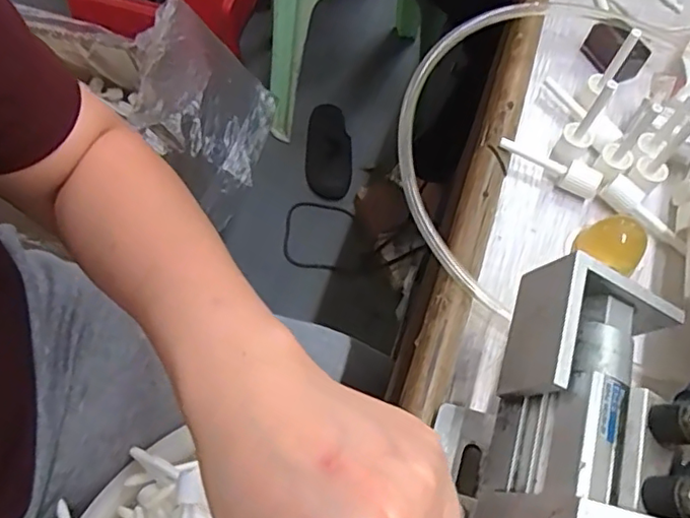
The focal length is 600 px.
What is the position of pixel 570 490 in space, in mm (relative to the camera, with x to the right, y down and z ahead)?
(77, 79, 203)

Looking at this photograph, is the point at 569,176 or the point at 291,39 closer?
the point at 569,176

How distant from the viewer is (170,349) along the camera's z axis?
226mm

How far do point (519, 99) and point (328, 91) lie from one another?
1256 mm

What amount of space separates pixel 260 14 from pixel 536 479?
1337 millimetres

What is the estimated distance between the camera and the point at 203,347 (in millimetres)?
222

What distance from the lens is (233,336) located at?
226 millimetres

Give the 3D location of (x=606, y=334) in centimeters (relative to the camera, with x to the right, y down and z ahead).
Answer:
(10.8, 3.1, 24.8)

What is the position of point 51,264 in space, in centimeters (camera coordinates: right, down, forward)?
(-23.0, 0.4, 46.8)

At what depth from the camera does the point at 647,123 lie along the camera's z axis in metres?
0.38

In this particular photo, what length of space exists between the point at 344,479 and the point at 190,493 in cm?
26.2

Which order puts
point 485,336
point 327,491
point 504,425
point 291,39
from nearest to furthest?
point 327,491 → point 504,425 → point 485,336 → point 291,39

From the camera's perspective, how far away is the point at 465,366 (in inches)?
12.48

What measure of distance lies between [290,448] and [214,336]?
0.186 feet

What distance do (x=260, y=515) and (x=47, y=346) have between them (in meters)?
0.29

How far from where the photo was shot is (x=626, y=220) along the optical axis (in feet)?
1.09

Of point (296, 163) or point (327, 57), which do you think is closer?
point (296, 163)

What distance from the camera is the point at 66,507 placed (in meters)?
0.42

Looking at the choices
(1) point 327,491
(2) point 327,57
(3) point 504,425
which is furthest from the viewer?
(2) point 327,57

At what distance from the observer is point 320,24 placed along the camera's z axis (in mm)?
1530

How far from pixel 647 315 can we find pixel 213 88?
582 millimetres

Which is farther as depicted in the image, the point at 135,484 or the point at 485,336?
the point at 135,484

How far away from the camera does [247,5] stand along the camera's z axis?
4.481ft
